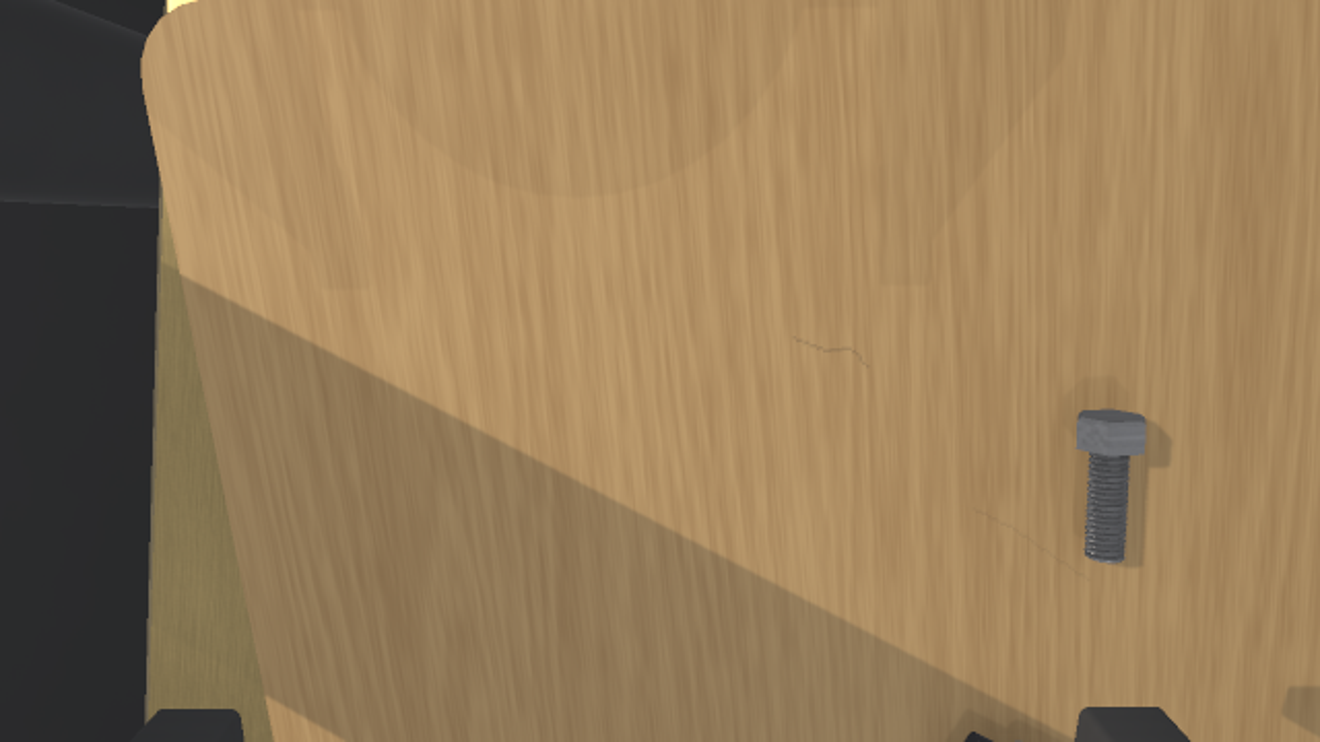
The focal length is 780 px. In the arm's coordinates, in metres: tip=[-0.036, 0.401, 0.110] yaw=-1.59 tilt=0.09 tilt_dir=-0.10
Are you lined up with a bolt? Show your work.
Bolt: at (1108, 477)
Going straight down, the gripper lands at: (656, 502)
Offset right in the picture ≈ 0.095 m
Offset up in the picture ≈ 0.008 m
Picture right, in the arm's axes = (cos(yaw), sin(yaw)) = (cos(-1.59), sin(-1.59)) = (-0.019, -1.000)
Picture up, in the arm's axes = (-sin(yaw), cos(yaw)) = (1.000, -0.019)
Move = offset right * picture right + offset up * picture up = 0.095 * (-0.019, -1.000) + 0.008 * (1.000, -0.019) = (0.006, -0.095) m
Target = tip + move = (-0.036, 0.401) + (0.006, -0.095) = (-0.030, 0.306) m
Distance to move = sqrt(0.006^2 + (-0.095)^2) = 0.095 m
Lined up (within 0.02 m)? 0.095 >= 0.02, so no
